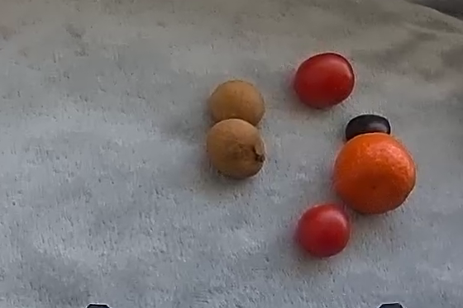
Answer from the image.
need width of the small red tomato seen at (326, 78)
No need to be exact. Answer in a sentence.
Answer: The small red tomato seen at (326, 78) measures 3 centimetres across.
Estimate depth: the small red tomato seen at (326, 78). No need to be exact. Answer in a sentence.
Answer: The small red tomato seen at (326, 78) appears at a camera distance of 27 centimetres.
